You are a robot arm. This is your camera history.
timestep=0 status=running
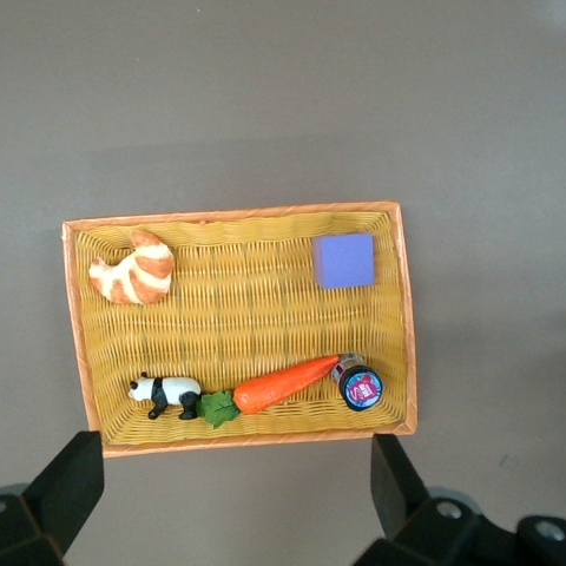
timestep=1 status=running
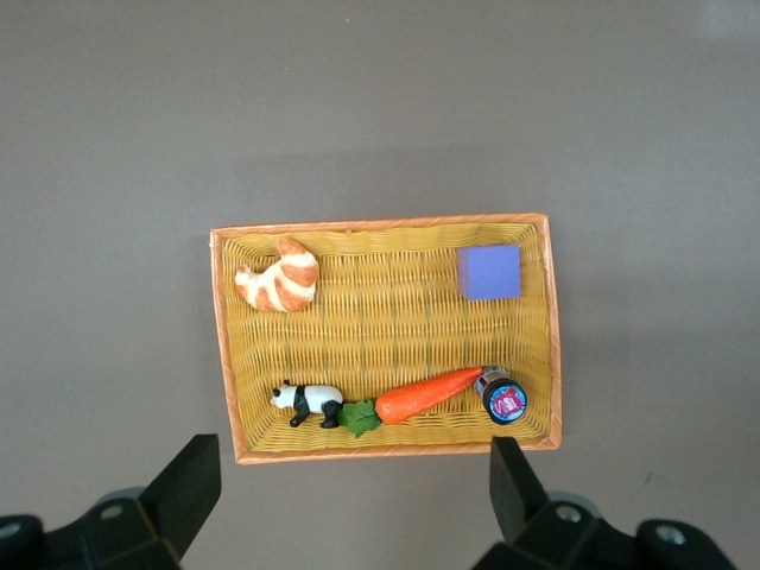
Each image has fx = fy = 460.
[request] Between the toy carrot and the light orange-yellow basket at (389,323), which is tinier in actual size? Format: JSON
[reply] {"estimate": "toy carrot"}
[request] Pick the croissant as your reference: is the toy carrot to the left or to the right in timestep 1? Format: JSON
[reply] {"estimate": "right"}
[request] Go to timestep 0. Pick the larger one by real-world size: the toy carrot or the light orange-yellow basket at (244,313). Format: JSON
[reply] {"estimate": "light orange-yellow basket"}
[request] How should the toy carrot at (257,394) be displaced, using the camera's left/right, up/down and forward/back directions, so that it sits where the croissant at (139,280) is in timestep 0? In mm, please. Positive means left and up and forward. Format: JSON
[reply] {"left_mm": 139, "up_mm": 143, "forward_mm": -33}
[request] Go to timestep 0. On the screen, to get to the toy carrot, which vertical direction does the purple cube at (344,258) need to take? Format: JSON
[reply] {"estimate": "down"}
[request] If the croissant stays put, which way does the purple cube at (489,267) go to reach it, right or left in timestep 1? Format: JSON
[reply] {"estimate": "left"}
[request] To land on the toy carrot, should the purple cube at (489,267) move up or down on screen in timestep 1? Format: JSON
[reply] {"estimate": "down"}
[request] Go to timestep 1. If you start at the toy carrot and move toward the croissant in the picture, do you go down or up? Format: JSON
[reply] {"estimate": "up"}
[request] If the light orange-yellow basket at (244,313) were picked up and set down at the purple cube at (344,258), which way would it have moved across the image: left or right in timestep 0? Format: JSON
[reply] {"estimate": "right"}
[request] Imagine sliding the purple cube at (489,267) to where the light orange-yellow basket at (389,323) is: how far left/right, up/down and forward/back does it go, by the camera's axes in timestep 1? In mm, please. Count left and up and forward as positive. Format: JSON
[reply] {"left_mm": 117, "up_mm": -70, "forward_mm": 66}
